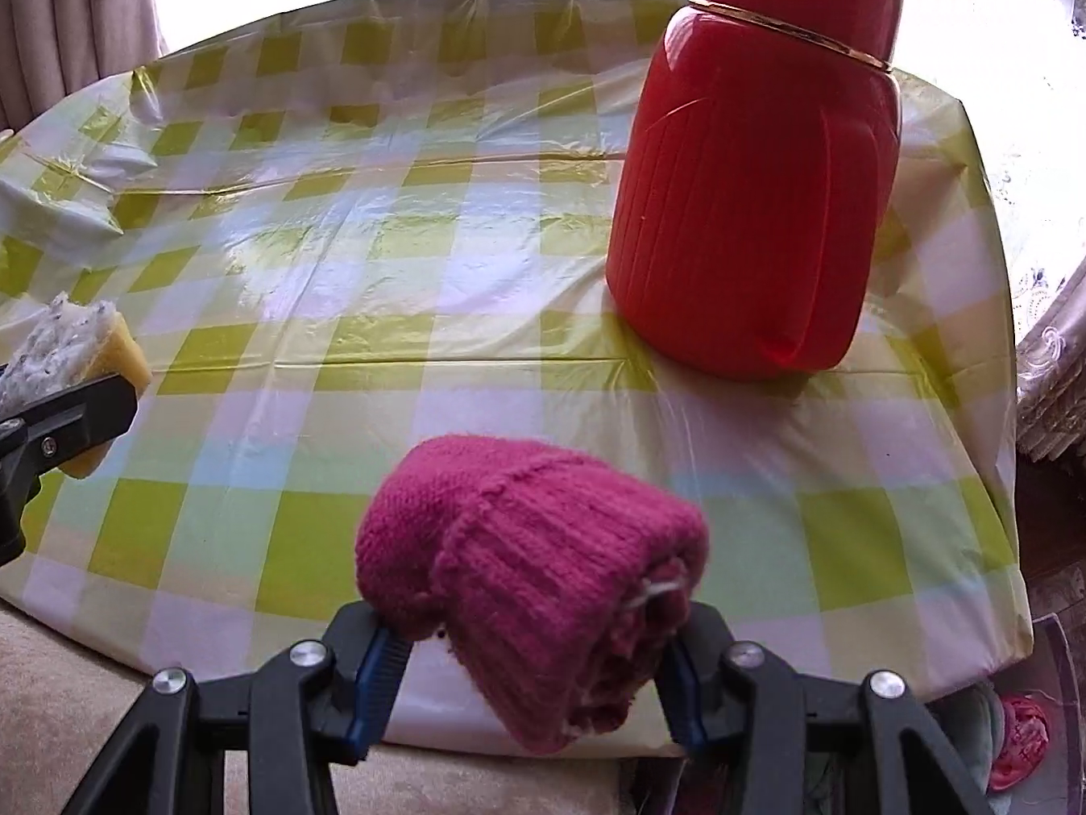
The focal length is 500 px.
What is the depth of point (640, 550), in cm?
7.3
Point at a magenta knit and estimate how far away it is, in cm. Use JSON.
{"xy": [528, 548], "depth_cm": 7.7}
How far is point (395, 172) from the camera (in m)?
0.378
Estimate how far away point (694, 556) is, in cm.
7.9
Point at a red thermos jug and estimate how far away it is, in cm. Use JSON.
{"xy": [756, 176], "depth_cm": 15.3}
